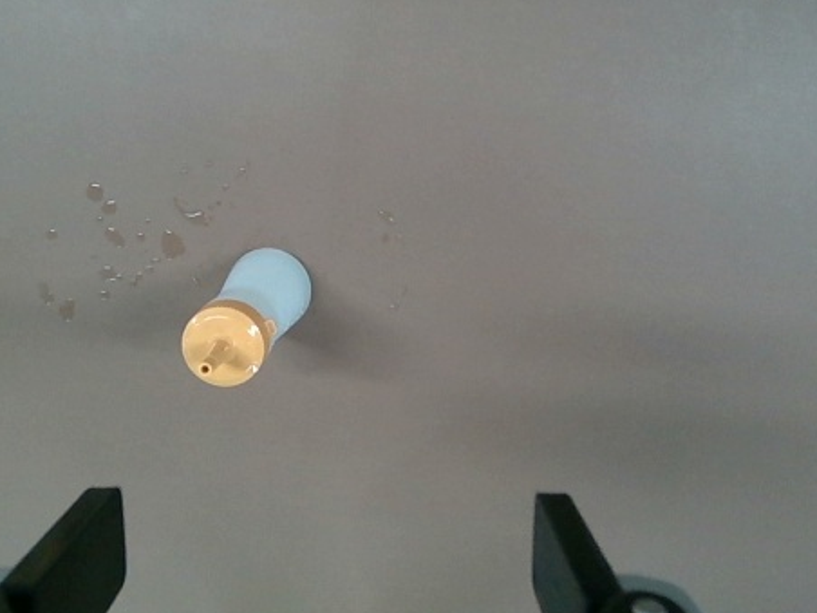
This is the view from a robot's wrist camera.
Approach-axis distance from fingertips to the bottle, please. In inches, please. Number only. 13.1
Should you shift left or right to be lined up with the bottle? left
